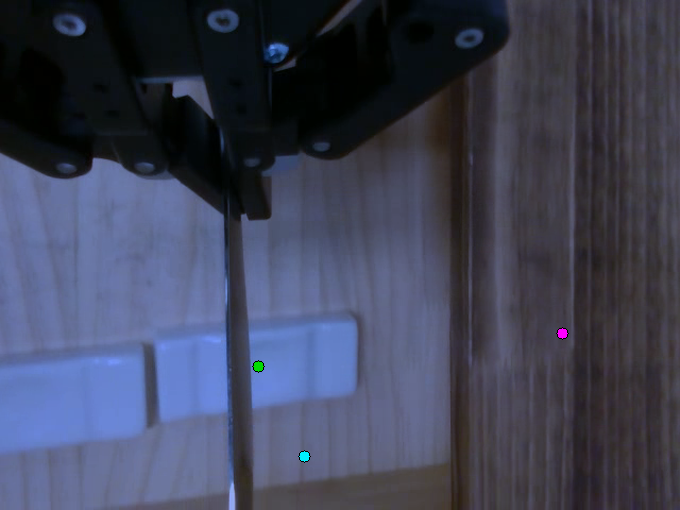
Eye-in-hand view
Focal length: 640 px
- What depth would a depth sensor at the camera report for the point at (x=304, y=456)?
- About 0.356 metres
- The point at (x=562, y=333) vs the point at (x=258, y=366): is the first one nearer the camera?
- Yep
